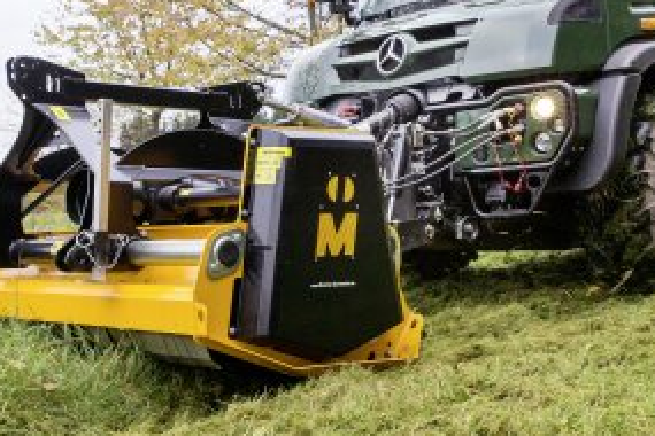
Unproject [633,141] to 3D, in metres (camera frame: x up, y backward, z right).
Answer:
(0.38, -5.04, 1.49)

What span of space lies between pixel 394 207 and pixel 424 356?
0.79 metres

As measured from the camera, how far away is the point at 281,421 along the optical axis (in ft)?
11.0

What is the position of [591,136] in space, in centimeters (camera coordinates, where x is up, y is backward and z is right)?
(39, -487, 124)

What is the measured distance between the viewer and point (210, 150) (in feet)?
15.7

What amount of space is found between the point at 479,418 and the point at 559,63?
2195 mm

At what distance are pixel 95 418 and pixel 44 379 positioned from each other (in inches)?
9.3

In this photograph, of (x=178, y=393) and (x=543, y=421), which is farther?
(x=178, y=393)

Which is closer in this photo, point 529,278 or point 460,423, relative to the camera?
point 460,423

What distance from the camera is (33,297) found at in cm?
424

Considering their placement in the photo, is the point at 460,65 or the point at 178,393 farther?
the point at 460,65

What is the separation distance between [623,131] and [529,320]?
0.99 meters

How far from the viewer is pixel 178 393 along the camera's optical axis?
3937 mm

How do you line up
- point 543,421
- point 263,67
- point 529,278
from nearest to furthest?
1. point 543,421
2. point 529,278
3. point 263,67

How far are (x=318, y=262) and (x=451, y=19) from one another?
198 centimetres

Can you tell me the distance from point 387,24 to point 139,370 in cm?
272

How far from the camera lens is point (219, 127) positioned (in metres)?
4.76

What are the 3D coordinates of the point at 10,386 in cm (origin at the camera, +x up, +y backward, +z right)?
(-57, -363, -108)

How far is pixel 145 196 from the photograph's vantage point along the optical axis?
434 cm

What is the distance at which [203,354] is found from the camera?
364 centimetres

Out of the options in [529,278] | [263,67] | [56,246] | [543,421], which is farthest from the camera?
[263,67]

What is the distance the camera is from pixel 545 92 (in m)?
4.76

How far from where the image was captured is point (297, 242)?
12.2ft
